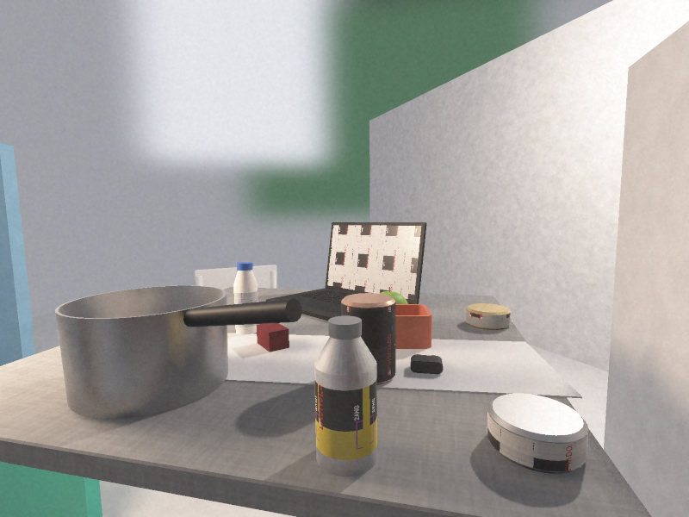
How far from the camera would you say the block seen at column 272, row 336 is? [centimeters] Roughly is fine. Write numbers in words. Sixty-two centimetres.
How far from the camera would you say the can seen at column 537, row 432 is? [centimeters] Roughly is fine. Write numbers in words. Thirty-two centimetres.
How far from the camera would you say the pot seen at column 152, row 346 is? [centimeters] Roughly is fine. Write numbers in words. Forty-two centimetres.
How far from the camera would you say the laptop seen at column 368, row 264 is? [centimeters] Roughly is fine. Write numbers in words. One hundred two centimetres.
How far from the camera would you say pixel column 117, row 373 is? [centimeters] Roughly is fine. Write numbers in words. Forty-one centimetres.
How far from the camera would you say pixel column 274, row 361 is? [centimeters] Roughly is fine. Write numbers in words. Fifty-eight centimetres.
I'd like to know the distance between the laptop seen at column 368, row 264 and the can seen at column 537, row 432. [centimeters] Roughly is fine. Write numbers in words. Seventy-two centimetres.
